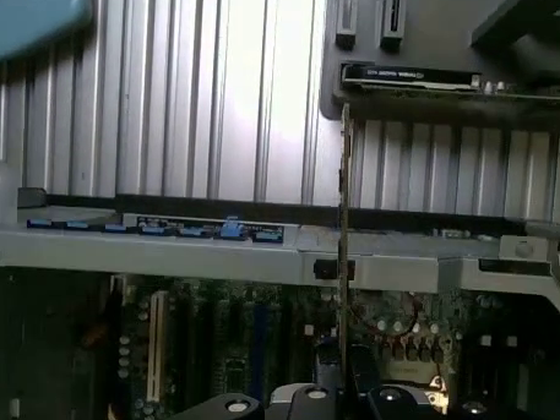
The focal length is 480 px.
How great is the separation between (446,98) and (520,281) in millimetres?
188

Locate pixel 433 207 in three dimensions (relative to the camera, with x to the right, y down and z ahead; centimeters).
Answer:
(12.6, -0.2, 39.1)

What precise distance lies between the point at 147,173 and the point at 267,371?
0.622ft

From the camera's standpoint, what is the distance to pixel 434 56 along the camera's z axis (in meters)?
0.38

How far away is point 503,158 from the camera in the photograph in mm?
387

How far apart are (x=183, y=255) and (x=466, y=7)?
30.1cm

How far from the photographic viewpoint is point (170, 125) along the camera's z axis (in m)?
0.40

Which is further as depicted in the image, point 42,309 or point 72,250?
point 42,309

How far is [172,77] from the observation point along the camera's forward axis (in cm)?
40.1

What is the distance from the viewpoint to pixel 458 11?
375 millimetres

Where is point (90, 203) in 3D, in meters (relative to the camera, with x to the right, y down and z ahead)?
(-0.157, -0.005, 0.406)

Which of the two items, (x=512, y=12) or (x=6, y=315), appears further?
(x=512, y=12)

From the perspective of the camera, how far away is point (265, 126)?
39.8 centimetres

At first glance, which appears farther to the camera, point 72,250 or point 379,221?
point 379,221

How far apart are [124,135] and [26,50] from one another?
0.09m

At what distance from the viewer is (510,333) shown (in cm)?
37.2

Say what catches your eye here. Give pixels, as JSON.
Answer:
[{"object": "ram", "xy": [346, 232]}]

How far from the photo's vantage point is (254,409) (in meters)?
0.10
